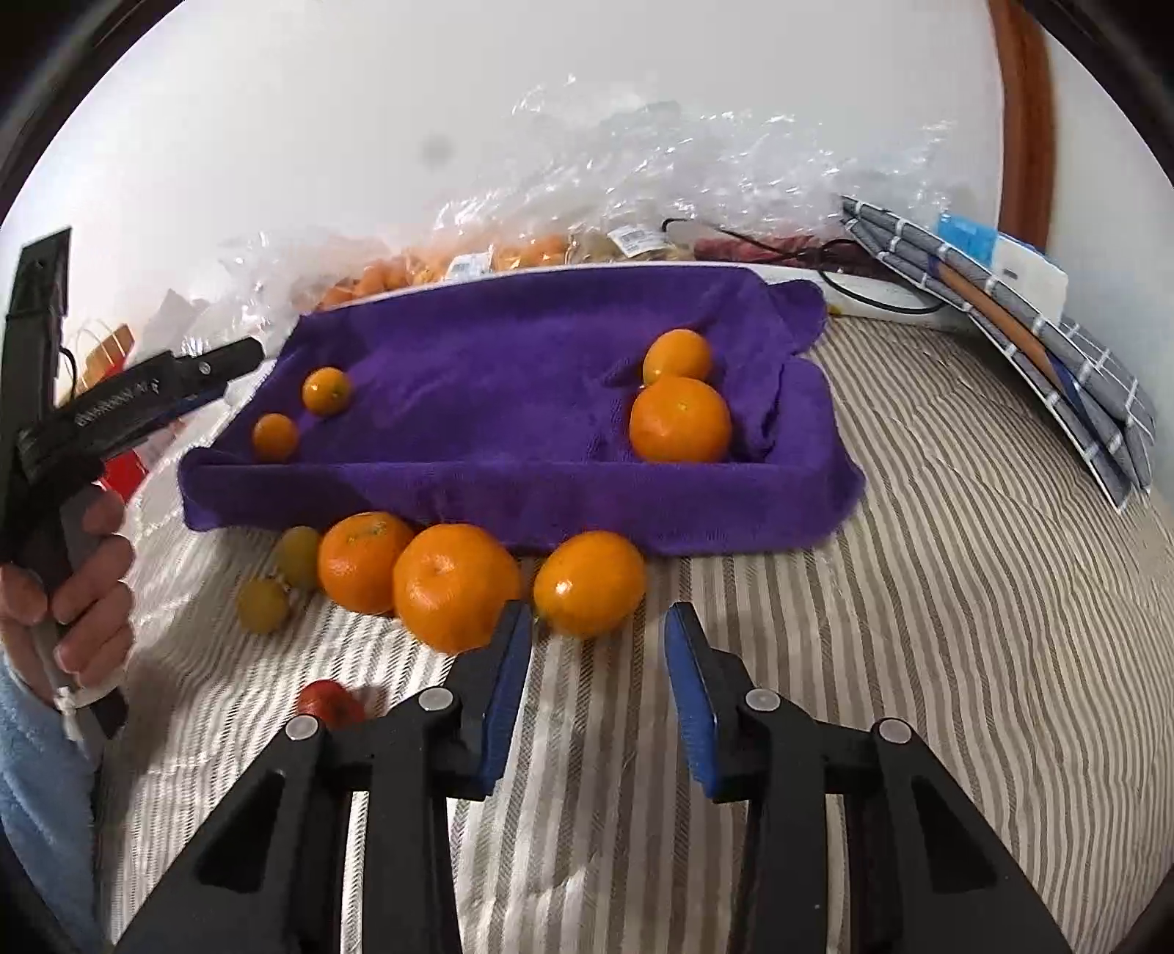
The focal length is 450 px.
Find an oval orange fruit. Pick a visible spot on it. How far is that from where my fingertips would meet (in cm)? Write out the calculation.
Where the fingertips would meet: at (599, 623), depth ≈ 12.9 cm
Oval orange fruit: at (588, 584), depth ≈ 13.1 cm
Ahead = object depth - fingertip depth = 13.1 - 12.9 = 0.2 cm
Right of the fingertips ≈ -0.3 cm
Down from the fingertips ≈ -1.2 cm
Total distance = sqrt(ahead^2 + right^2 + down^2) = sqrt(0.2^2 + (-0.3)^2 + (-1.2)^2) = 1.3 cm
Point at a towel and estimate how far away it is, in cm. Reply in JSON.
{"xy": [495, 392], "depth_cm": 24.5}
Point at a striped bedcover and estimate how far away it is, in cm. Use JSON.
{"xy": [596, 806], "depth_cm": 10.5}
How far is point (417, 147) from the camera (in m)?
0.357
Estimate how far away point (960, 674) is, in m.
0.109
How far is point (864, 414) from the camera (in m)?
0.208
